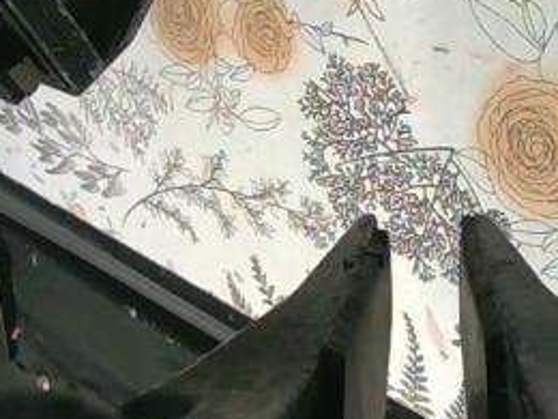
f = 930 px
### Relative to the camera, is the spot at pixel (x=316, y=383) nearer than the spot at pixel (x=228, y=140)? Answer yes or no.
yes

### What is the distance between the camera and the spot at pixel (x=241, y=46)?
The range from the camera to the spot at pixel (x=241, y=46) is 31.3 cm.

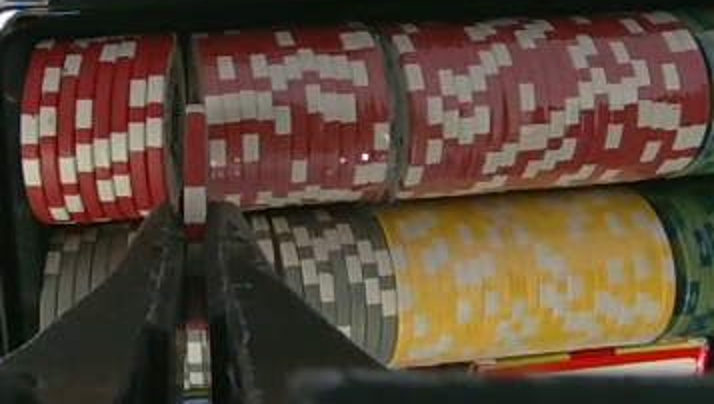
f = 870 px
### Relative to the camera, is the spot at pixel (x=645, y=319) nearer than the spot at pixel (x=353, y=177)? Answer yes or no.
no

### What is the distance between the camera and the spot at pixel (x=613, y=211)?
The range from the camera to the spot at pixel (x=613, y=211) is 21.8 cm.

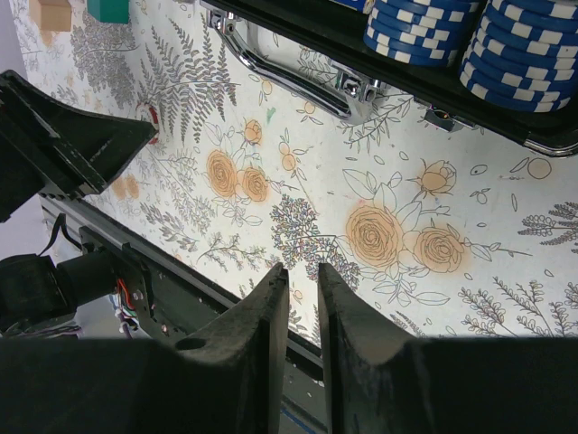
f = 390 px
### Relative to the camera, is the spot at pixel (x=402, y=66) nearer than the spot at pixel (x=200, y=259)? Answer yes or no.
yes

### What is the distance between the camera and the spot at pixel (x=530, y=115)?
The range from the camera to the spot at pixel (x=530, y=115) is 13.1 cm.

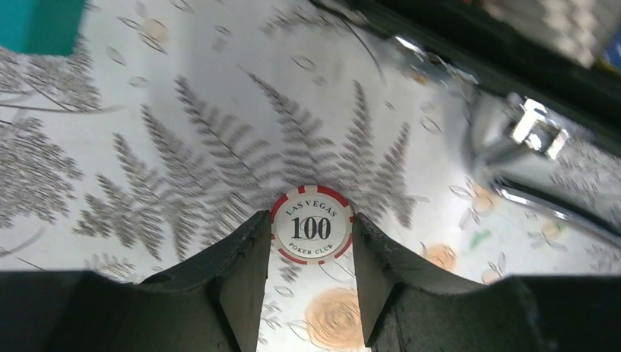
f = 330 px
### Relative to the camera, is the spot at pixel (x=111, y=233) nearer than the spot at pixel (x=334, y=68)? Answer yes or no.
no

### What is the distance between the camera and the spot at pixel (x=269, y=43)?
The range from the camera to the spot at pixel (x=269, y=43) is 12.9 cm.

